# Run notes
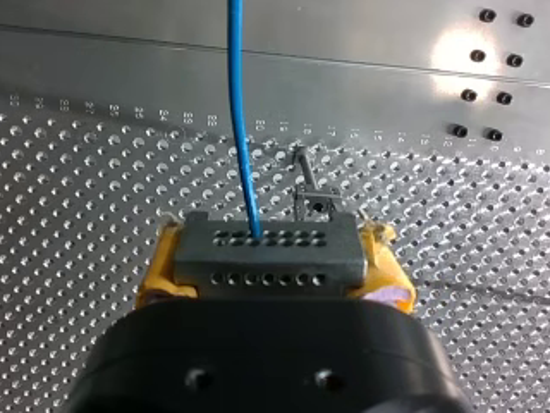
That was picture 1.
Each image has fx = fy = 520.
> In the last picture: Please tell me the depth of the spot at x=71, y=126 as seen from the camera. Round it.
45 cm
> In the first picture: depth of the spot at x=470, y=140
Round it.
46 cm
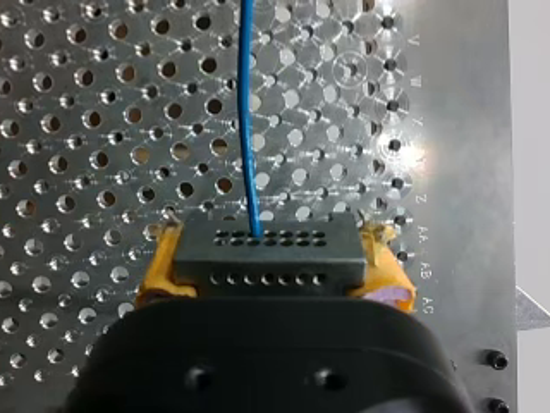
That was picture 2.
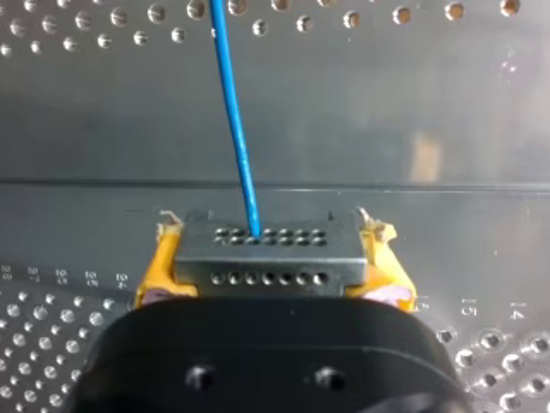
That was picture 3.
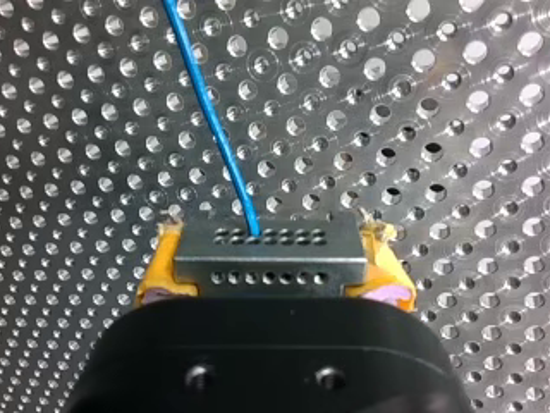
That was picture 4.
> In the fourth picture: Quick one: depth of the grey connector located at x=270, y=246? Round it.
11 cm
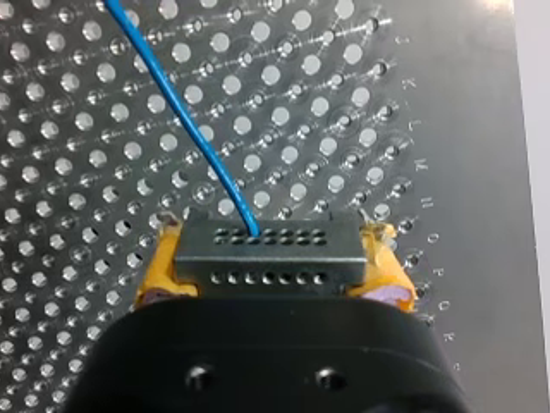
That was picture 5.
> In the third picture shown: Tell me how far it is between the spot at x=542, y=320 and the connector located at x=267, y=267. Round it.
19 cm
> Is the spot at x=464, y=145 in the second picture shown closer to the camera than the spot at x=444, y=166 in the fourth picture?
no
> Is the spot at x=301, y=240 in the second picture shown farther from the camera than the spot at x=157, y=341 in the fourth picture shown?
yes
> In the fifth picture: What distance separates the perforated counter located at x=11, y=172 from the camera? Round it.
29 cm
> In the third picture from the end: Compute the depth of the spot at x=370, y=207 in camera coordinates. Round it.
26 cm
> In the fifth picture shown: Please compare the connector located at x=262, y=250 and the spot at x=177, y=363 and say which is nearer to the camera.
the spot at x=177, y=363
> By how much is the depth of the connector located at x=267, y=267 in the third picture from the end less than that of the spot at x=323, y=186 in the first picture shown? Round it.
36 cm
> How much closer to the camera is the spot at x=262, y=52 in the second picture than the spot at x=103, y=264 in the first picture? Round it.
23 cm
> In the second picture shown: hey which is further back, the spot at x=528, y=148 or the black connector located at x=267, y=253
the spot at x=528, y=148
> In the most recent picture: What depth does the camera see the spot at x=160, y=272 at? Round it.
12 cm
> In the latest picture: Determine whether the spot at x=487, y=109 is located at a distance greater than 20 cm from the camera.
yes
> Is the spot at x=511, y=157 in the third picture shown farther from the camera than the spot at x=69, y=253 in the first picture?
no
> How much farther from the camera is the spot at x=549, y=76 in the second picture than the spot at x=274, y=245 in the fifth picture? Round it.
18 cm
